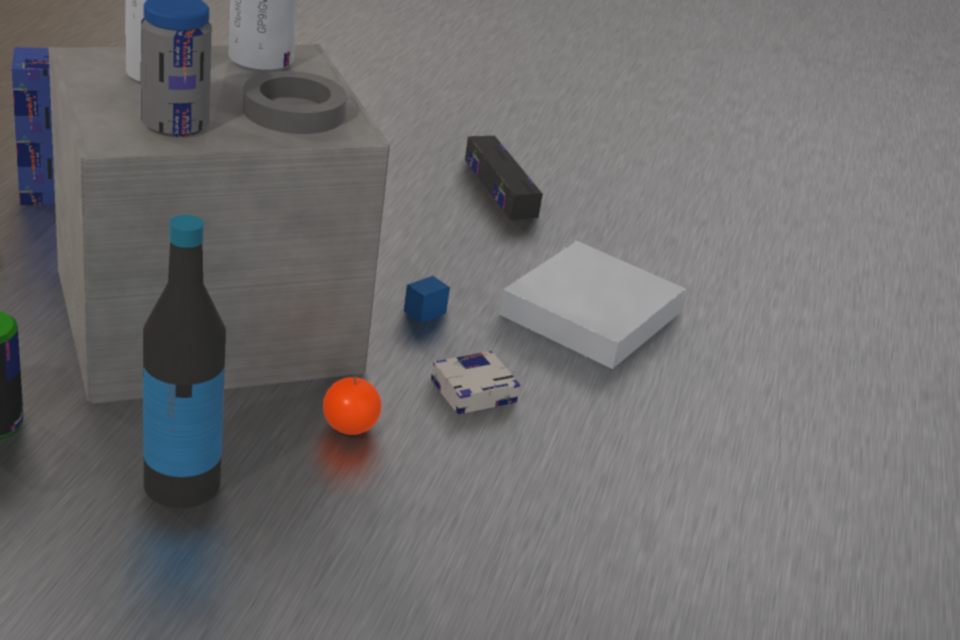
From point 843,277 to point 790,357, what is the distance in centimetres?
26.3

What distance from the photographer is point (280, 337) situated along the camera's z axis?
145.7 centimetres

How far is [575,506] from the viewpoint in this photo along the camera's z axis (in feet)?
4.523

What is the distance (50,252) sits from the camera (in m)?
1.659

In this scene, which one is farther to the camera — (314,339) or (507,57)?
(507,57)

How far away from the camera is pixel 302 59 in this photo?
1.541m

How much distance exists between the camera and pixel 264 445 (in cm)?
139.4

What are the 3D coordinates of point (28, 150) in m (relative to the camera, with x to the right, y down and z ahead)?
(-0.589, -0.221, 1.709)

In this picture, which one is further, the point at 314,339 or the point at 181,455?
the point at 314,339

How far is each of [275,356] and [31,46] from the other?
3.348 ft

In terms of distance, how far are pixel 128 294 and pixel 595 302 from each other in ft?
1.946

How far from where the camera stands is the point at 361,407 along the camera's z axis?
4.581ft

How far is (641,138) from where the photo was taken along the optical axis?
2.212 meters

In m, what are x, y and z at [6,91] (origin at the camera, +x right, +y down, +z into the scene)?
(-0.735, -0.355, 2.034)

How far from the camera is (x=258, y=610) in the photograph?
47.04 inches

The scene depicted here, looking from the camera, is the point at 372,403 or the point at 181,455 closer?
the point at 181,455

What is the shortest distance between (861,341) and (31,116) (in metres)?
1.124

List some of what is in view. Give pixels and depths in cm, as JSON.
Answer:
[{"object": "block", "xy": [426, 299], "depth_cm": 162.0}]
